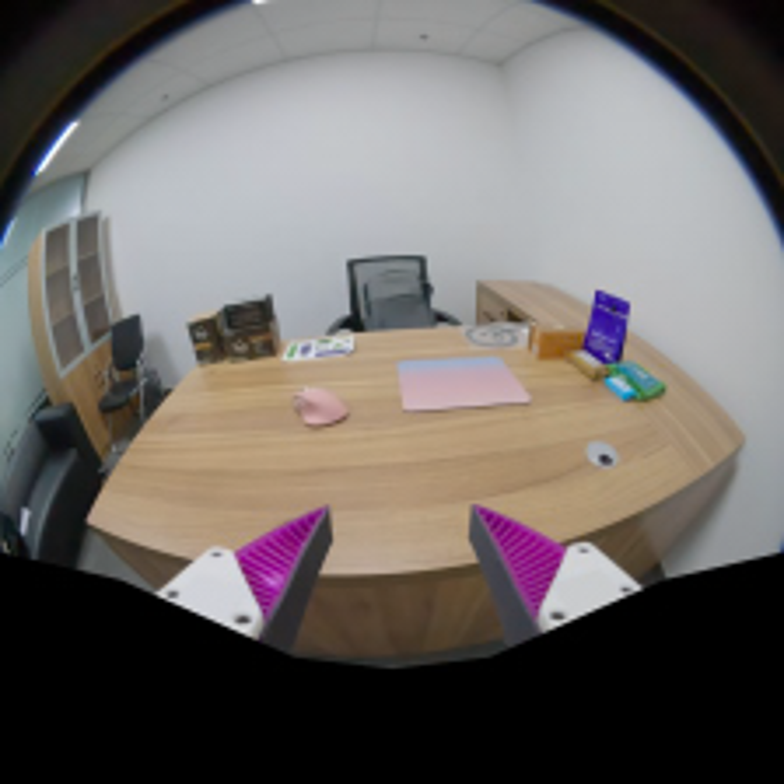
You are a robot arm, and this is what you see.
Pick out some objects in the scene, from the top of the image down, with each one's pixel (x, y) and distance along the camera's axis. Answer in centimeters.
1. black mesh office chair: [386, 292]; 144.8 cm
2. purple box: [607, 327]; 65.7 cm
3. white colorful booklet: [334, 344]; 86.2 cm
4. orange box: [547, 344]; 71.1 cm
5. pink and blue mousepad: [453, 383]; 64.3 cm
6. pink computer mouse: [316, 407]; 55.8 cm

